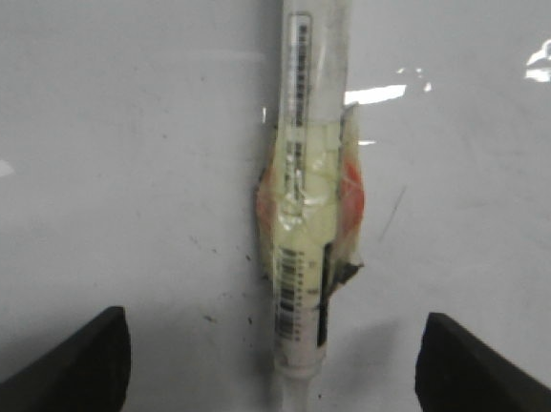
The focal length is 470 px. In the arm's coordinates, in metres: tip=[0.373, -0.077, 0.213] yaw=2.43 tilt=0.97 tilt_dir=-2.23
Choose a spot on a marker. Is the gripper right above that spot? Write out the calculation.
Marker: at (307, 233)
Going straight down, the gripper lands at: (274, 343)
Offset right in the picture ≈ 0.008 m
Offset up in the picture ≈ 0.017 m
Picture right, in the arm's axes = (cos(yaw), sin(yaw)) = (cos(2.43), sin(2.43)) = (-0.757, 0.653)
Picture up, in the arm's axes = (-sin(yaw), cos(yaw)) = (-0.653, -0.757)
Move = offset right * picture right + offset up * picture up = 0.008 * (-0.757, 0.653) + 0.017 * (-0.653, -0.757) = (-0.017, -0.008) m
New position = tip + move = (0.373, -0.077) + (-0.017, -0.008) = (0.356, -0.085) m
Distance to move = sqrt((-0.017)^2 + (-0.008)^2) = 0.019 m
Lined up (within 0.02 m)? 0.019 < 0.02, so yes
